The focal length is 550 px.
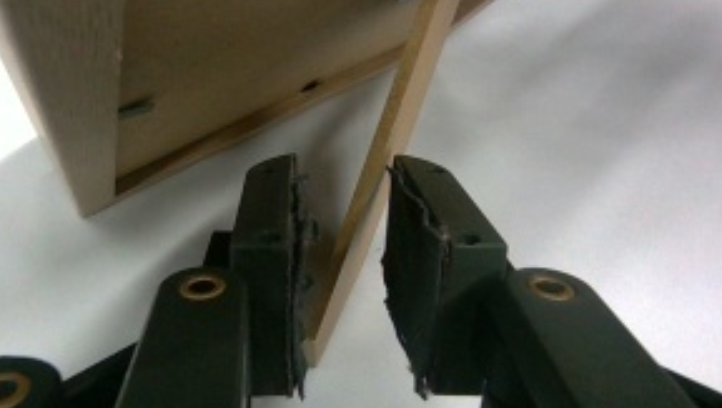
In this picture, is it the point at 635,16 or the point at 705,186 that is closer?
the point at 705,186

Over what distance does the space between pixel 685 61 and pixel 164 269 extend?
0.641ft

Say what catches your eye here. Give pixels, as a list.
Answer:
- thin wooden strip [387,148]

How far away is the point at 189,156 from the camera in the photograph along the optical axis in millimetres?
141

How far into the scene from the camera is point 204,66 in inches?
3.47

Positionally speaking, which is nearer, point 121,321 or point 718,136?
point 121,321

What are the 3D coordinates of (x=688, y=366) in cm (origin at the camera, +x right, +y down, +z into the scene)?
(8.2, 4.1, 15.0)

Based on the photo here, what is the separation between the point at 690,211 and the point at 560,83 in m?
0.055

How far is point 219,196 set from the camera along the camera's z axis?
14.5 cm

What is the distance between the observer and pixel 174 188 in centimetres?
14.3

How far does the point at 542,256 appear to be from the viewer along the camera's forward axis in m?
0.156

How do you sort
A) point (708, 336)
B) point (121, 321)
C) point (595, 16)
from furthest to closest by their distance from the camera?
point (595, 16)
point (708, 336)
point (121, 321)

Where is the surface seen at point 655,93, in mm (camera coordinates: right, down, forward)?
(100, -38, 198)

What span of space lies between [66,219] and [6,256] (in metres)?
0.017

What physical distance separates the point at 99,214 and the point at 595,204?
140 millimetres

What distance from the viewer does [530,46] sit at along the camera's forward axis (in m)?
0.198

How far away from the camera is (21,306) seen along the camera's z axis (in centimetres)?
12.0

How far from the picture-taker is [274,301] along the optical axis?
7.1 centimetres
